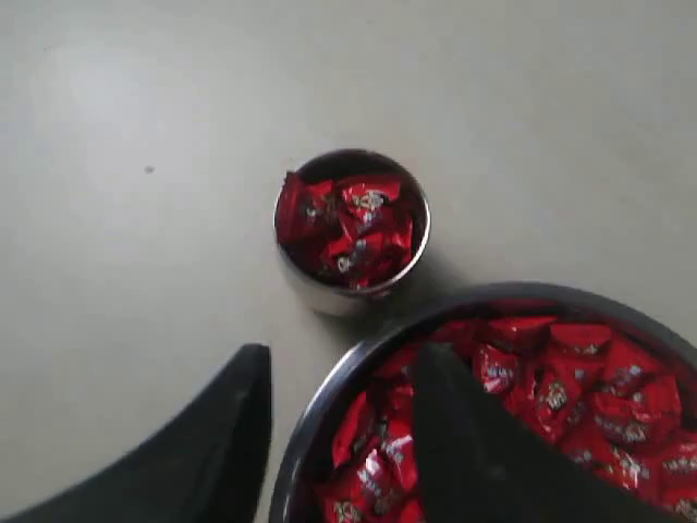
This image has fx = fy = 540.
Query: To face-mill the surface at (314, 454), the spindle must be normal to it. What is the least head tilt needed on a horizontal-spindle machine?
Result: 31 degrees
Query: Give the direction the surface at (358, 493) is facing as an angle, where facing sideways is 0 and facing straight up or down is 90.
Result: 79 degrees
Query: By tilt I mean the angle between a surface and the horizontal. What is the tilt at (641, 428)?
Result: 34 degrees
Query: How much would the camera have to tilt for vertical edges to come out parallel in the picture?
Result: 77 degrees
